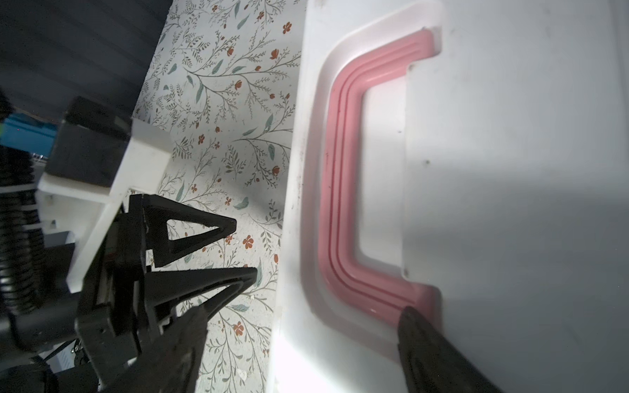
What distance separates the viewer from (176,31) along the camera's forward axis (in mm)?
490

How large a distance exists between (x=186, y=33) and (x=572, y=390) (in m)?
0.642

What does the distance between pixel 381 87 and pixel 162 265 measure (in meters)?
0.227

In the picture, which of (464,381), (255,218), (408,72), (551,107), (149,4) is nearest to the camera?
(464,381)

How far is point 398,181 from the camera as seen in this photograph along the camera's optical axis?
111 millimetres

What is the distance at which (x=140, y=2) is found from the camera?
1.707 ft

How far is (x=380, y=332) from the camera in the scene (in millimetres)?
105

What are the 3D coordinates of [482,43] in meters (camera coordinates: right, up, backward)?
(0.069, 0.059, -0.098)

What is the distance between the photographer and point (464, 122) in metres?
0.097

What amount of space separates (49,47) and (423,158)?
2.294 ft

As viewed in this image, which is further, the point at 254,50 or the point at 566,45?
the point at 254,50

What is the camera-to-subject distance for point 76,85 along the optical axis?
18.46 inches

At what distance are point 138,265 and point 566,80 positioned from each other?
221 millimetres

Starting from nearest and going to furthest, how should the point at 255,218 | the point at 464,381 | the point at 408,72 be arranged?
1. the point at 464,381
2. the point at 408,72
3. the point at 255,218

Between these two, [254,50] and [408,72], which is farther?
[254,50]

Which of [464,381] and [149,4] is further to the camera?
[149,4]

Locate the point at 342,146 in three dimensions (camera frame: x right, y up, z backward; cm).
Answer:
(1.4, 2.5, -12.3)

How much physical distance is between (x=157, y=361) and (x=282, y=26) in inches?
15.51

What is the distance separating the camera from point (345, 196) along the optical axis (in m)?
0.120

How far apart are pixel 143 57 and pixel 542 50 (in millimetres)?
746

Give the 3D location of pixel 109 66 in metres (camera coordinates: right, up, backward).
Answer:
(-0.472, 0.280, -0.506)

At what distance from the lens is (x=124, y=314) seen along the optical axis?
0.136 meters

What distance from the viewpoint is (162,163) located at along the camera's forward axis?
0.408 ft
